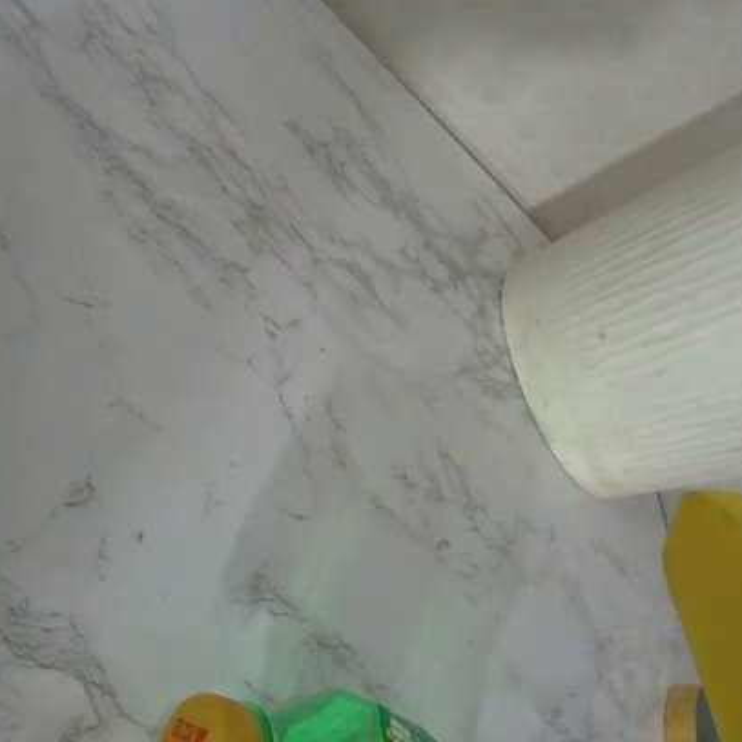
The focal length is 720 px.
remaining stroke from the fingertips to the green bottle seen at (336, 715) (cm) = 6
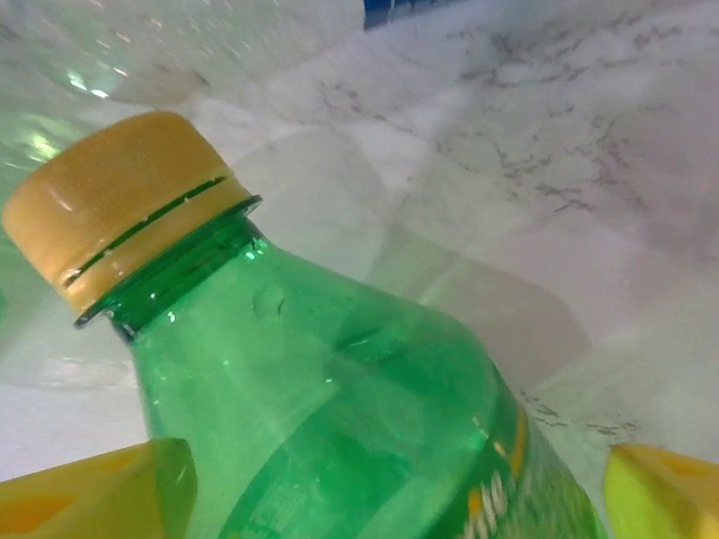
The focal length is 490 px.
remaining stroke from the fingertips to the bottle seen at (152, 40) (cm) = 4
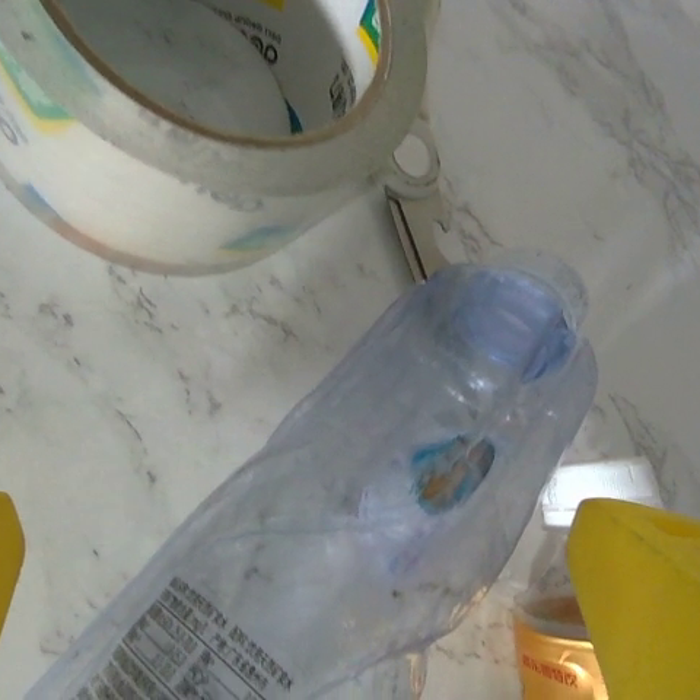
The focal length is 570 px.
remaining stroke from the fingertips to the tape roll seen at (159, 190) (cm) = 4
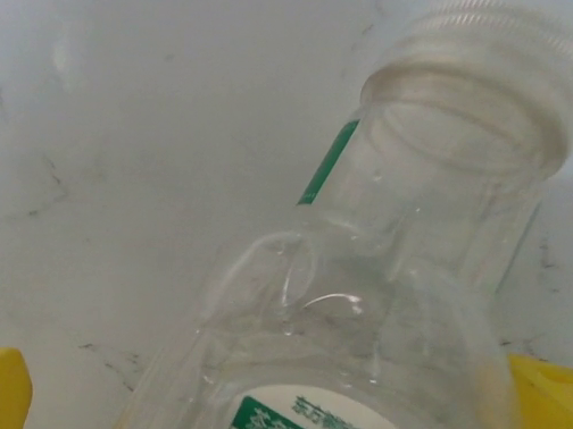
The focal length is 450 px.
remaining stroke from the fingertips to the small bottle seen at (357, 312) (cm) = 1
